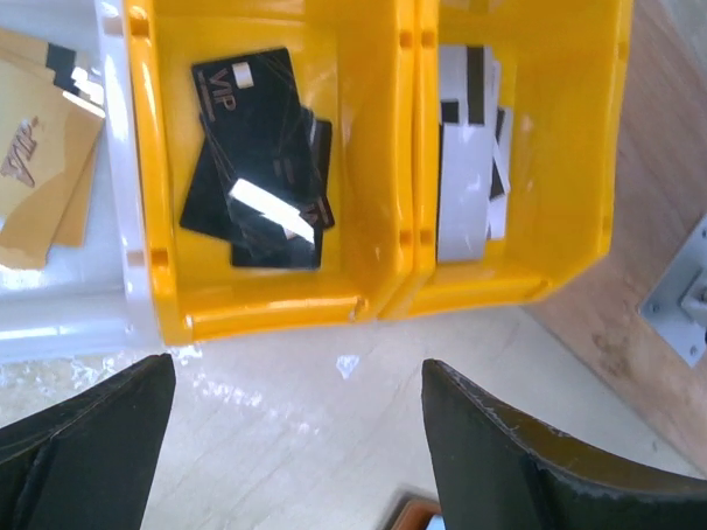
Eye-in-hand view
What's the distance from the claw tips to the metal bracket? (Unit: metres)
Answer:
0.407 meters
